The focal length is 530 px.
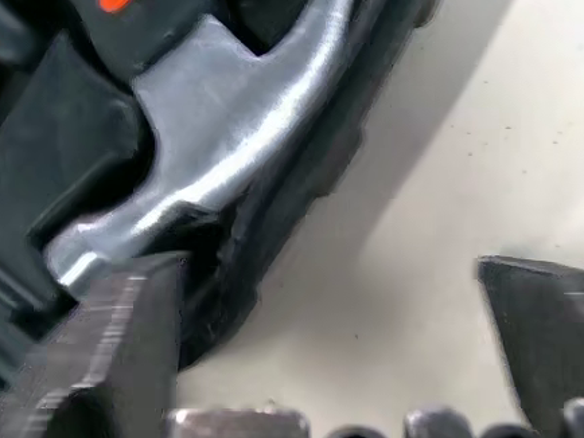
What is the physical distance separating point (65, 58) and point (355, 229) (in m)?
0.073

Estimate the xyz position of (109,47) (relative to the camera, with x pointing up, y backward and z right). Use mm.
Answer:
(35, -111, -37)

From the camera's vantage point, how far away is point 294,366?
0.386 feet

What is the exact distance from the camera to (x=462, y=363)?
109 millimetres

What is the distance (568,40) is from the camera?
0.112 meters

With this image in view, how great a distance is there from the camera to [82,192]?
11.6 centimetres

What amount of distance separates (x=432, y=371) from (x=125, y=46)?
9.2 centimetres

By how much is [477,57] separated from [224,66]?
5.4 centimetres

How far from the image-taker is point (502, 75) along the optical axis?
0.374 ft

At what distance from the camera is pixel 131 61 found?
110 mm

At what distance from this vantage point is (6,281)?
0.116 metres

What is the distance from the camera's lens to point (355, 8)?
10.1 cm

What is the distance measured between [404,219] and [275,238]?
2.9 cm

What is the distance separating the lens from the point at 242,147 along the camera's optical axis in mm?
99

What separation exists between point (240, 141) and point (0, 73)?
2.62 inches

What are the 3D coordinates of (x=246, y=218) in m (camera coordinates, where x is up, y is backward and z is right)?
(0.000, -0.105, -0.009)

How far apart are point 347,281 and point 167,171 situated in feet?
0.147

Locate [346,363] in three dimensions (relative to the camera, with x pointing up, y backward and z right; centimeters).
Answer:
(-3.2, -11.5, 1.2)
